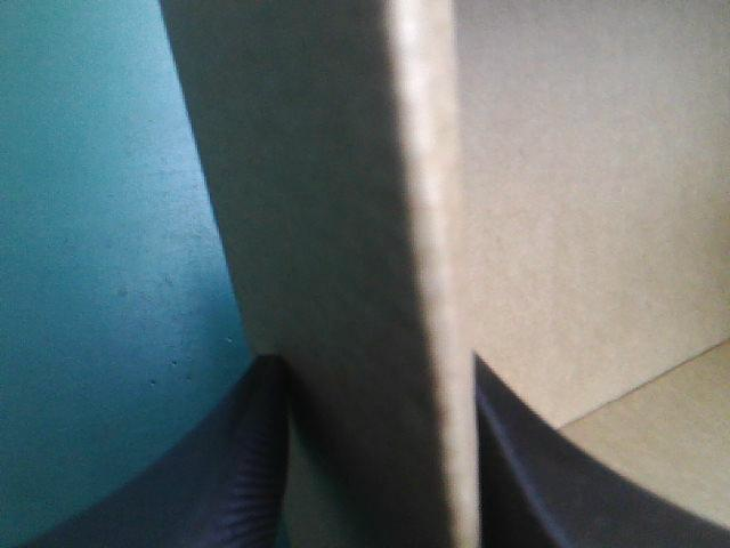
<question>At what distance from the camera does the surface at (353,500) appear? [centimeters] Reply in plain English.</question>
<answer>The camera is separated from the surface at (353,500) by 10.9 cm.</answer>
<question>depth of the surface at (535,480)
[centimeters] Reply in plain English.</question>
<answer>The distance from the camera to the surface at (535,480) is 7.1 cm.</answer>
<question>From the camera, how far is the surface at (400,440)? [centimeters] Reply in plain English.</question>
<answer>The depth of the surface at (400,440) is 8.5 cm.</answer>
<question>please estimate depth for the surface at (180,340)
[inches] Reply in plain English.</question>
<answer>Relative to the camera, the surface at (180,340) sits at a depth of 11.5 in.</answer>
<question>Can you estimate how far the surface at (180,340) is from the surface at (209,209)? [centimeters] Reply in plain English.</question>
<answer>The vector from the surface at (209,209) to the surface at (180,340) has a length of 7.2 cm.</answer>
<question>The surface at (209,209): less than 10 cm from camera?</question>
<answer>nope</answer>
